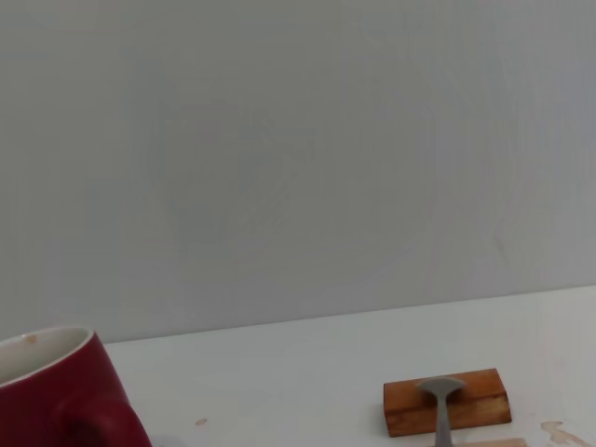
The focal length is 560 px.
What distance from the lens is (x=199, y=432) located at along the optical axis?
338 mm

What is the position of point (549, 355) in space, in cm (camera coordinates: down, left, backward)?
(7.8, -14.8, -34.2)

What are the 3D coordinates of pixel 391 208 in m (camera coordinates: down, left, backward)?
(-0.013, -0.069, -0.448)

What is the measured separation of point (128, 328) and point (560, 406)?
0.383m

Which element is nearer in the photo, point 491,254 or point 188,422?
point 188,422

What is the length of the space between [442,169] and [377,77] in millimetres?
85

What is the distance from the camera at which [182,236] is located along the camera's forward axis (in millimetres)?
491

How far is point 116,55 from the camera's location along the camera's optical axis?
0.454 m

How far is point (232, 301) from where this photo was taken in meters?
0.501

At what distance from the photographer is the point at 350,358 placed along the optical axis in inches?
15.56

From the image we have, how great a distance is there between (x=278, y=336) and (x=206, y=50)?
23.5cm

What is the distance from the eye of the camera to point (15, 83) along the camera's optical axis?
0.478 meters

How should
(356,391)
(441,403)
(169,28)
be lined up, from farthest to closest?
(169,28) > (356,391) > (441,403)

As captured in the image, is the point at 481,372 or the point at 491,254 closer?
the point at 481,372

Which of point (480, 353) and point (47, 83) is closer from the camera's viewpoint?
point (480, 353)

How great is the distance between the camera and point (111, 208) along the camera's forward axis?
0.497 metres

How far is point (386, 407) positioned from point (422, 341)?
11.3cm

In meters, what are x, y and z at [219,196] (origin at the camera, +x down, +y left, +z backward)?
(-0.023, 0.071, -0.473)

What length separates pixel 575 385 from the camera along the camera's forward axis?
305 millimetres

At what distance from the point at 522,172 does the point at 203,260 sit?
0.886ft

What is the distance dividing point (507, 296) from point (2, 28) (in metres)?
0.463

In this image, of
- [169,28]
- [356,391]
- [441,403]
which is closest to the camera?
[441,403]

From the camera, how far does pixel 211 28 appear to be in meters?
0.433
